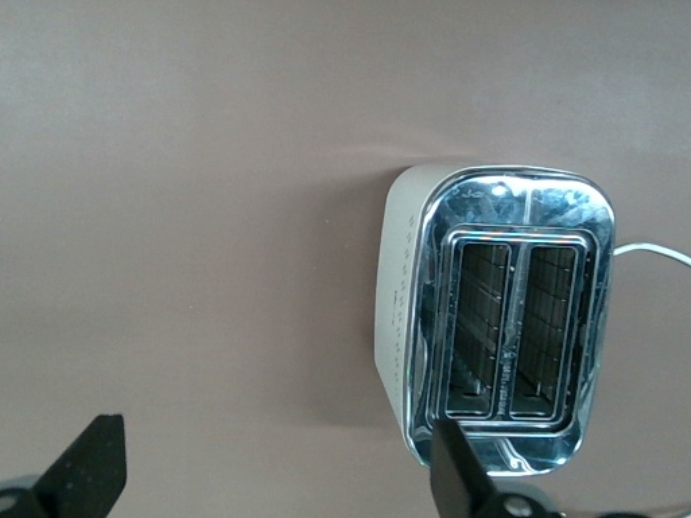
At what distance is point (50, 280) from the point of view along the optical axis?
1.769 ft

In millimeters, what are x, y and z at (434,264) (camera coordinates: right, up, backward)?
(65, -4, -392)

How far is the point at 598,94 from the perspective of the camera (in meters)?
0.561

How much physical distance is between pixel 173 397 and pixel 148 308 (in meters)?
0.106

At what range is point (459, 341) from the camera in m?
0.483

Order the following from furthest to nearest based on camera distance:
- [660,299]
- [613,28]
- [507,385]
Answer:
[660,299] > [613,28] > [507,385]

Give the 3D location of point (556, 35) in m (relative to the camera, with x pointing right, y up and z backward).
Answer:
(0.220, 0.233, -0.544)

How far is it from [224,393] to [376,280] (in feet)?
0.698

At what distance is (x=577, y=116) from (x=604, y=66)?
58mm

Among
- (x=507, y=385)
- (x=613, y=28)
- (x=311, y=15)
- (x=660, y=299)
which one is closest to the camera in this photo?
(x=507, y=385)

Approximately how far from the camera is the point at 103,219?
1.747 feet

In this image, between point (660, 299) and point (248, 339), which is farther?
point (660, 299)

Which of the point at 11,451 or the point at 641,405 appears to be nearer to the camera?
the point at 11,451

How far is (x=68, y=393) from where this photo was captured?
1.855 feet

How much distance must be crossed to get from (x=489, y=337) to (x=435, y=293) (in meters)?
0.072

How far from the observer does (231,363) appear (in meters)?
0.578

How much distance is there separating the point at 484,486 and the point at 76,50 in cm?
54.9

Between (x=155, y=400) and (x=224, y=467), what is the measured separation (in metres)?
0.113

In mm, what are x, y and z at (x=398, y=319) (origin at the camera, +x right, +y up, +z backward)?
(43, -50, -442)

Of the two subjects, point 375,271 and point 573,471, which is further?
point 573,471

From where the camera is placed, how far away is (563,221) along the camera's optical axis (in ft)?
1.287

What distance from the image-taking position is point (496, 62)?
0.543 m

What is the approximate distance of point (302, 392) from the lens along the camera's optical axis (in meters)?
0.593
